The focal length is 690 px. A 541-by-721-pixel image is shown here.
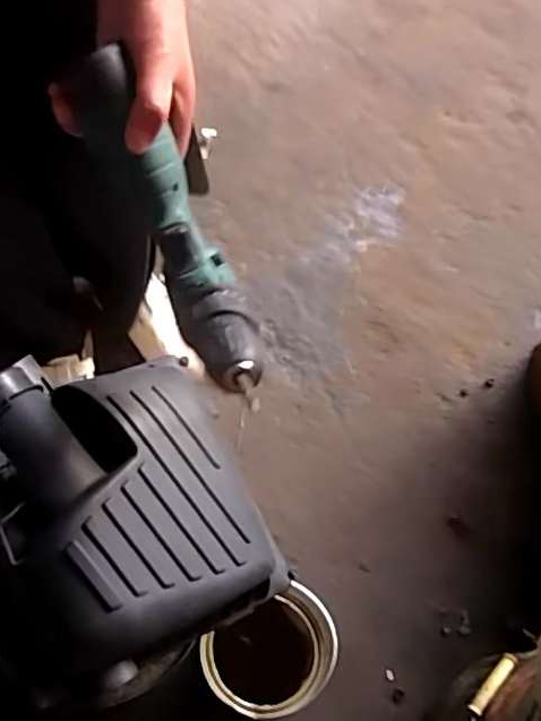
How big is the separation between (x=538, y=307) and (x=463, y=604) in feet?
1.78

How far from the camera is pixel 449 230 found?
52.14 inches

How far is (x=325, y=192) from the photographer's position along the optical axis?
131.0 centimetres

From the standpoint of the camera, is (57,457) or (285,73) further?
(285,73)

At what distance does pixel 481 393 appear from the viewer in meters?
1.21

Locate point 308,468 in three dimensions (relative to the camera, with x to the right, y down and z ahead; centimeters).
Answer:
(5.8, 17.5, 111.6)

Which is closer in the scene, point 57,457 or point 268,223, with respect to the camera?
point 57,457

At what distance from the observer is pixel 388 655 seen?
102.4cm

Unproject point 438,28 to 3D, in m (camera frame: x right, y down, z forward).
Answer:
(0.344, -0.693, 1.555)

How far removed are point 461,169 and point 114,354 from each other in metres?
0.76

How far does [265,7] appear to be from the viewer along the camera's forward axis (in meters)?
1.45

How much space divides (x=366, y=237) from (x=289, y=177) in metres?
0.18

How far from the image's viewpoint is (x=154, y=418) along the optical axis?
0.56m

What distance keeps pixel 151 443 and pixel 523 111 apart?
123.5 cm

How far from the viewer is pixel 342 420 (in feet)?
3.78

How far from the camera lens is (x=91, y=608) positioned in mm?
466

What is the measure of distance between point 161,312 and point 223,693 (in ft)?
1.81

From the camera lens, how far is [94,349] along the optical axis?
3.607ft

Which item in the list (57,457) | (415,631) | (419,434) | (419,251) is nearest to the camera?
(57,457)

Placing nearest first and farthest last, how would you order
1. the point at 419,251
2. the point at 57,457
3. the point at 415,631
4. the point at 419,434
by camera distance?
1. the point at 57,457
2. the point at 415,631
3. the point at 419,434
4. the point at 419,251

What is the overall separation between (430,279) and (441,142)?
30.8 centimetres

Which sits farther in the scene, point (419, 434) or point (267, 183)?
point (267, 183)

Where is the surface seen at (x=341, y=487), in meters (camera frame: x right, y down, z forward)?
(0.111, 0.206, 1.118)
